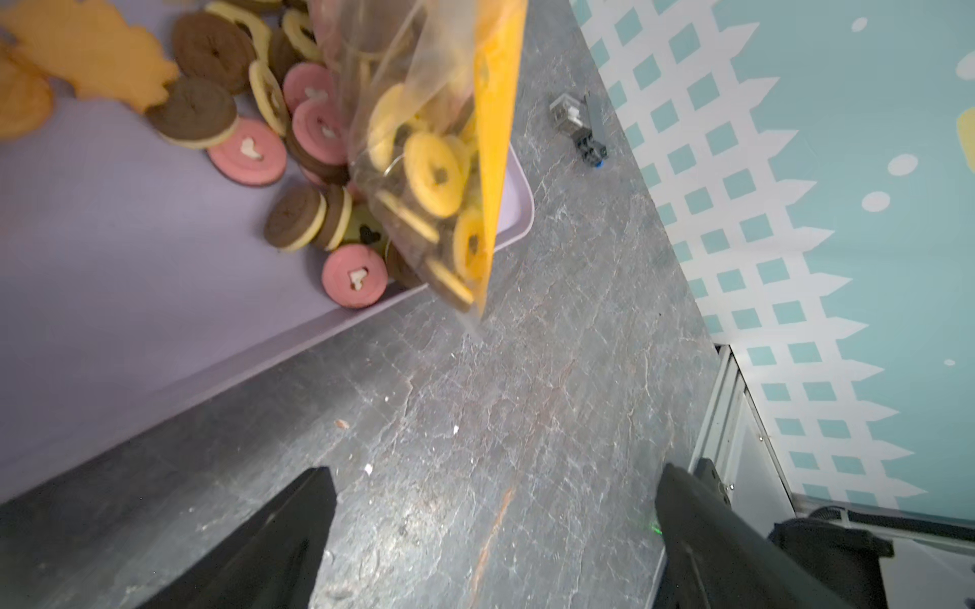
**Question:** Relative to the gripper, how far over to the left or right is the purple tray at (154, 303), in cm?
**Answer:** 13.0 cm to the left

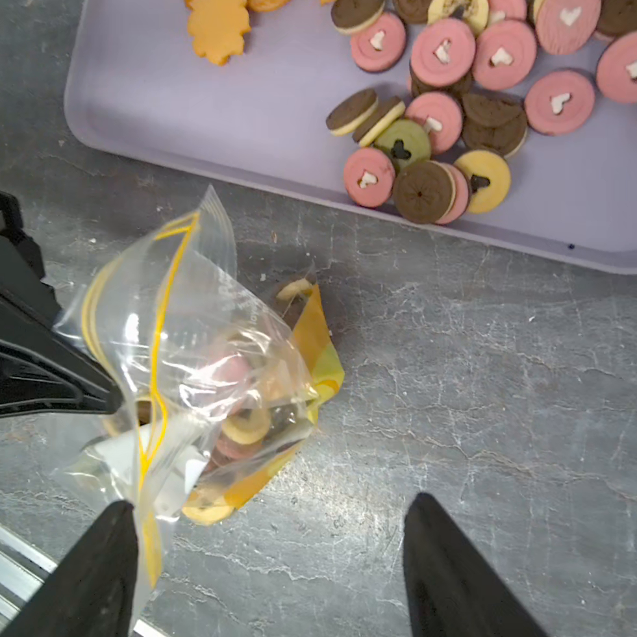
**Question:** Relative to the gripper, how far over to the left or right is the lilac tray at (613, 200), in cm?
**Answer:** 17.9 cm to the right

